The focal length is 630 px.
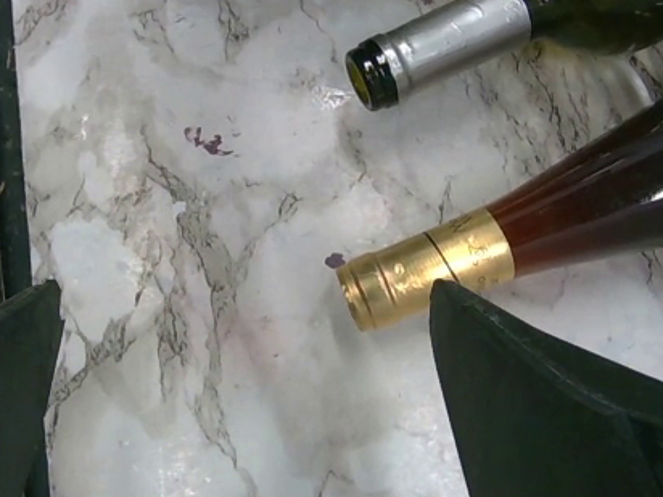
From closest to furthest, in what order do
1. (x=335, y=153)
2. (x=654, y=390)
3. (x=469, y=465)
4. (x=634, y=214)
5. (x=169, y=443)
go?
(x=654, y=390)
(x=469, y=465)
(x=634, y=214)
(x=169, y=443)
(x=335, y=153)

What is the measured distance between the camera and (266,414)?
27.3 centimetres

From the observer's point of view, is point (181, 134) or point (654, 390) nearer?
point (654, 390)

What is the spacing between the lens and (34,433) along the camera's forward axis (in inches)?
5.04

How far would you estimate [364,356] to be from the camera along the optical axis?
10.95 inches

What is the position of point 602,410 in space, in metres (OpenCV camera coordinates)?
(0.031, 0.019, 0.077)

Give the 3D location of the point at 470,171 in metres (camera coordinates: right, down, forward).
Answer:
(0.062, -0.035, 0.293)

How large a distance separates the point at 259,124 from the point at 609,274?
0.17 meters

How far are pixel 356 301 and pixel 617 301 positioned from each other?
0.12 metres

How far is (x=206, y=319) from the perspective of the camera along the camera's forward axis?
0.28 metres

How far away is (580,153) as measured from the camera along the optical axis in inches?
9.93

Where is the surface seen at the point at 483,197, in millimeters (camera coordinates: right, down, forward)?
(68, -23, 291)

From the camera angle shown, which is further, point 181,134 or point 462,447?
point 181,134

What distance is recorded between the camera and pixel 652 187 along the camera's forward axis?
23.5 centimetres

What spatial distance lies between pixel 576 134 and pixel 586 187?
2.61 inches

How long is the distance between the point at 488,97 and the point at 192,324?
17.2 centimetres

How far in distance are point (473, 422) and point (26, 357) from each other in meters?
0.09

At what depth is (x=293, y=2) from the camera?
30.5cm

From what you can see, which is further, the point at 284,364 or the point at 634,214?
the point at 284,364

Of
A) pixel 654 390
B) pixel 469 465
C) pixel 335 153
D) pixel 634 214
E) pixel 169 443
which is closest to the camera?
pixel 654 390

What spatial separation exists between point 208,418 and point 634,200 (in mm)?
189

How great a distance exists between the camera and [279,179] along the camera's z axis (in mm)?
290

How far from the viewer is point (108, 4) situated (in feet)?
1.00
